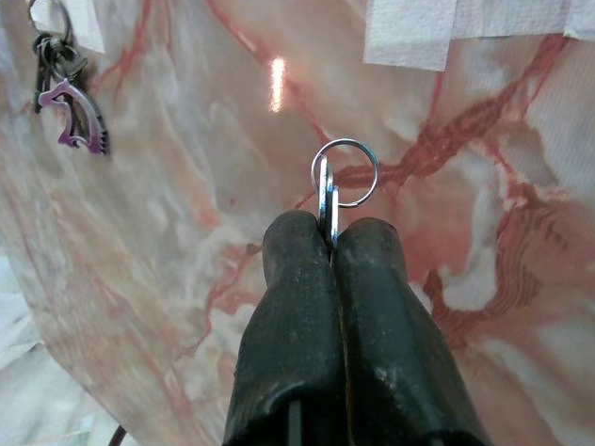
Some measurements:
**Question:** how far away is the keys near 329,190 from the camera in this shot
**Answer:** 4.3in

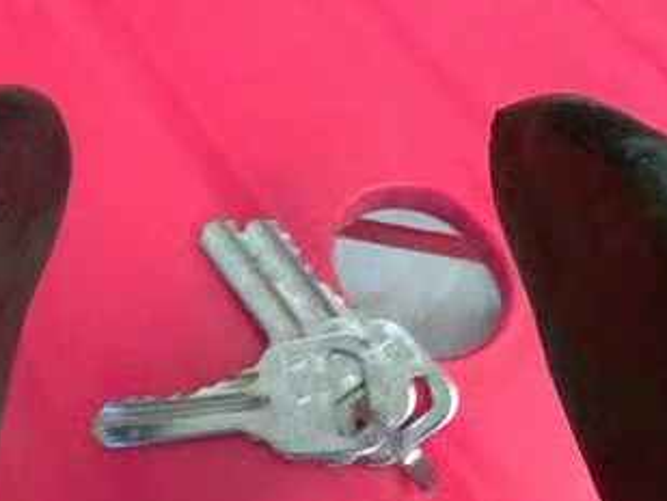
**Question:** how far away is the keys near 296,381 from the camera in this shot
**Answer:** 5.4in

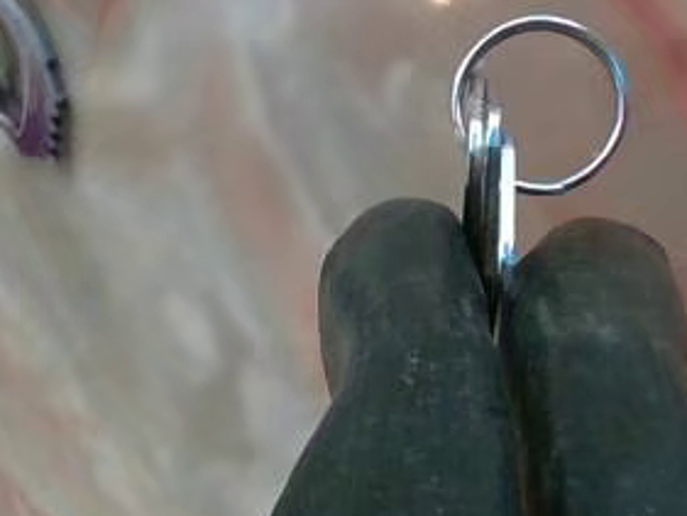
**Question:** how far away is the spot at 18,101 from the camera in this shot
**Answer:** 10.6in

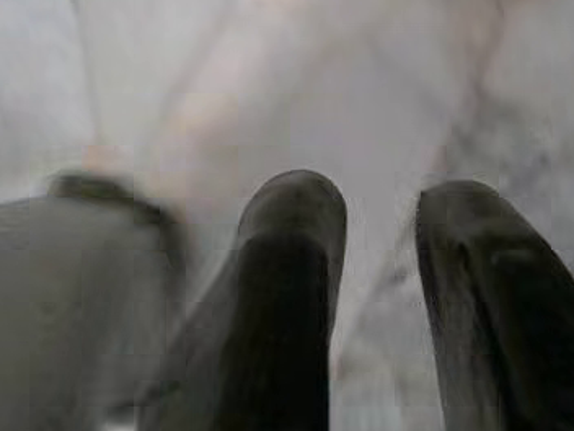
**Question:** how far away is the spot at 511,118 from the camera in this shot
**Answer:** 25.7in

